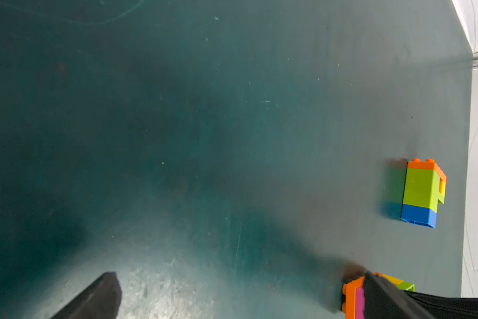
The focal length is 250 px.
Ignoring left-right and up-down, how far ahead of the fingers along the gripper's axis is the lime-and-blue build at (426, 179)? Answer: 210 mm.
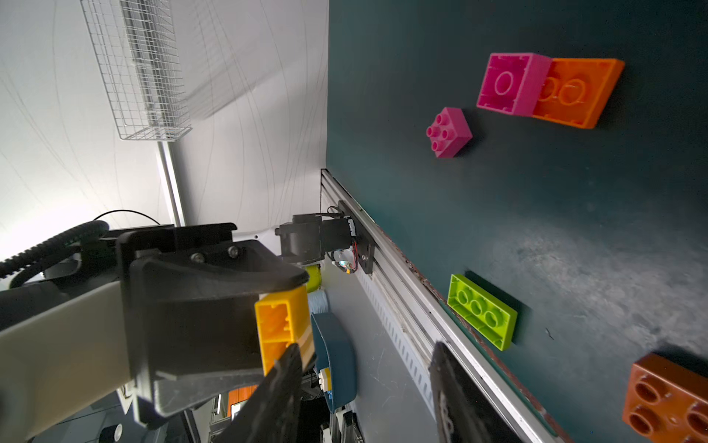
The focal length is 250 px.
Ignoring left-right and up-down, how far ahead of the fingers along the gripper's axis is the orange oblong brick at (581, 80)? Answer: 96 mm.
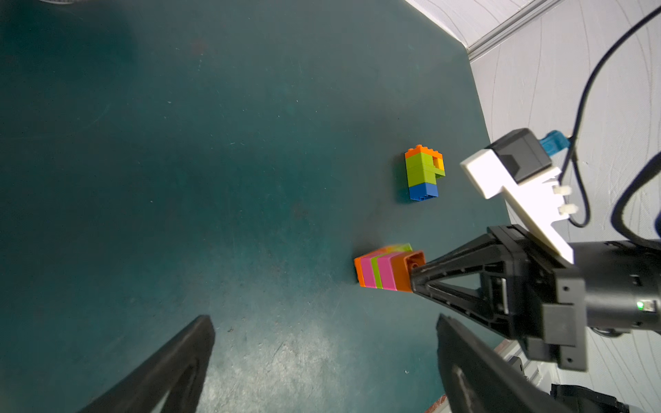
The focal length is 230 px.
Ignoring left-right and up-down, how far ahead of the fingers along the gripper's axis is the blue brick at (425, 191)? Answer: 254 mm.
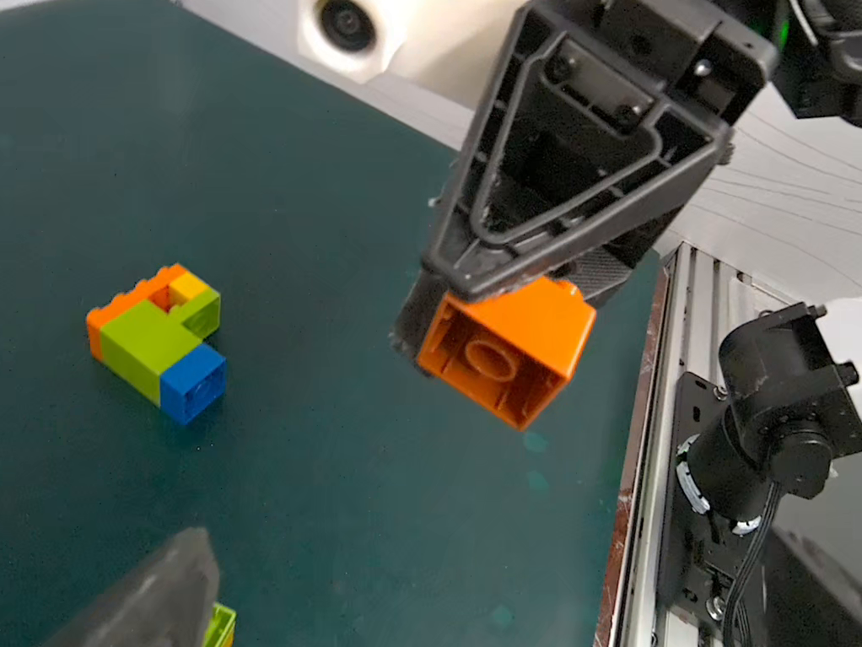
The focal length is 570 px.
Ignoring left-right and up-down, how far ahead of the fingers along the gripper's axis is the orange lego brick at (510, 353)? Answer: 33 mm.
